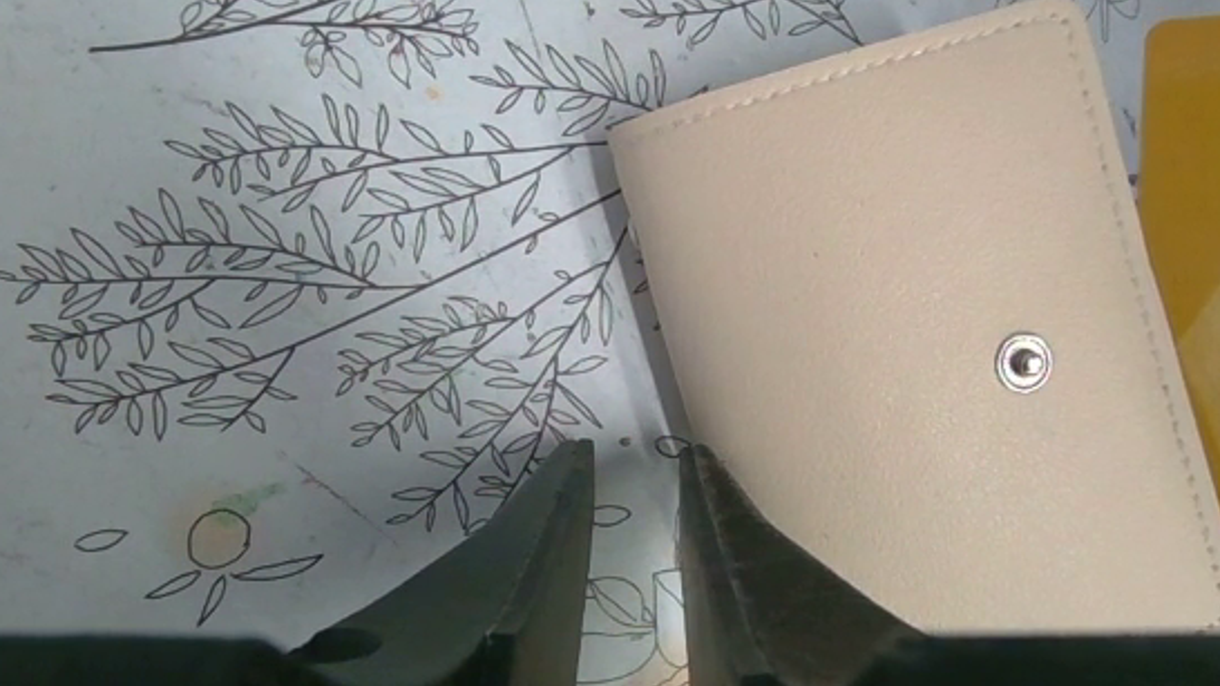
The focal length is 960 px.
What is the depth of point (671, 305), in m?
0.146
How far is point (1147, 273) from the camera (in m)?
0.147
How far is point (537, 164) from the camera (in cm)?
15.2
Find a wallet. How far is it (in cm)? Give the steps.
Location: (879, 197)
Endpoints: (694, 432), (1159, 304)
Apparent span = √((1159 − 694)² + (432 − 304)²) = 482 px
Physical span ≈ 7.4 cm
Depth = focal length × physical span ÷ apparent span = 960 × 7.4 ÷ 482 = 14.7 cm
